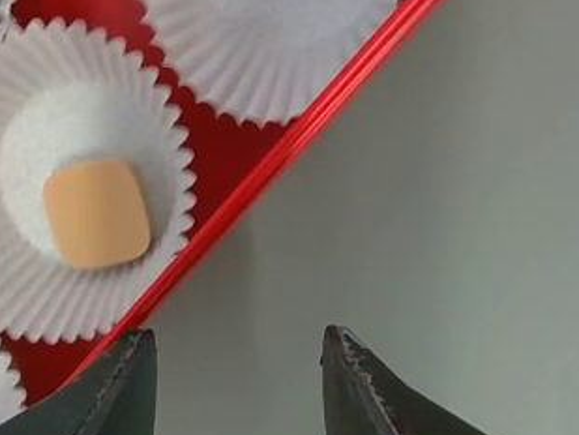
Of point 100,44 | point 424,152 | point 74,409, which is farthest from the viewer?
point 424,152

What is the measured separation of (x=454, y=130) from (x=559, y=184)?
0.029m

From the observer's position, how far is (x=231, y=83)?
0.549ft

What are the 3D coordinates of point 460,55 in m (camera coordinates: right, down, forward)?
(0.041, -0.039, 0.184)

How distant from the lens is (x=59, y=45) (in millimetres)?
167

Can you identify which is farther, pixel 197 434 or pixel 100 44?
pixel 197 434

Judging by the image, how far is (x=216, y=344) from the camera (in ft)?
0.665

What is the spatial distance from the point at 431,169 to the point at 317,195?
3.0 centimetres

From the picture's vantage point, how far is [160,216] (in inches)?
7.04

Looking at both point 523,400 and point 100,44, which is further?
point 523,400

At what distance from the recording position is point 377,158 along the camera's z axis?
19.0cm

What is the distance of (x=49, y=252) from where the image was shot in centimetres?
18.4

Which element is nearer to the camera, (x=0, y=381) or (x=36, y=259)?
(x=36, y=259)

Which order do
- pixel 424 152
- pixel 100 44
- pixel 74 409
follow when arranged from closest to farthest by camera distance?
pixel 74 409, pixel 100 44, pixel 424 152

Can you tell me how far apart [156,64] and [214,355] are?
8.0 cm

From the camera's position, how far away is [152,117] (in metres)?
0.173

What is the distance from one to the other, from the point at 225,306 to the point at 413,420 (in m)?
0.110

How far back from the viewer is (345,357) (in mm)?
125

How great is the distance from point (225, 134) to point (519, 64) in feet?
0.242

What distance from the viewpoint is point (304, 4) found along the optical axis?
6.75 inches

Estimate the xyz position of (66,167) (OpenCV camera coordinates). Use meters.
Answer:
(-0.056, -0.012, 0.179)

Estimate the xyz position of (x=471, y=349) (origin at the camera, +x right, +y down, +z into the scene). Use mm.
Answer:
(48, 35, 195)
